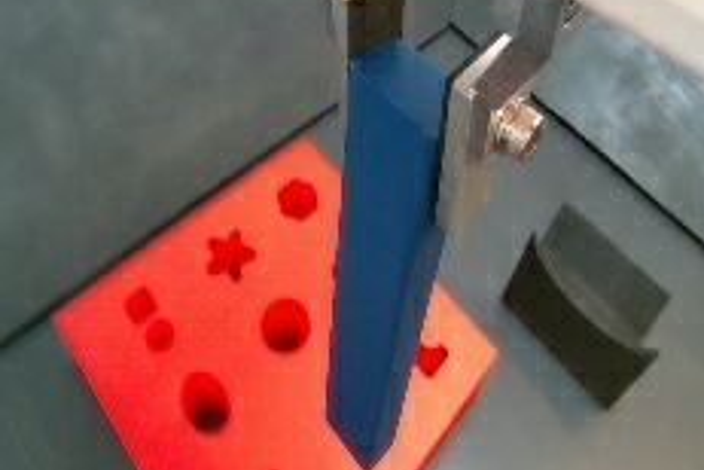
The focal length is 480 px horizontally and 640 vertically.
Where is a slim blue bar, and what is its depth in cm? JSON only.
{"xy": [391, 242], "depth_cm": 15.1}
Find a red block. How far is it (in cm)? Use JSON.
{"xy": [217, 401], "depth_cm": 34.6}
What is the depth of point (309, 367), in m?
0.342
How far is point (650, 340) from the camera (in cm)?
46.5
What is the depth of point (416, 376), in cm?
35.1
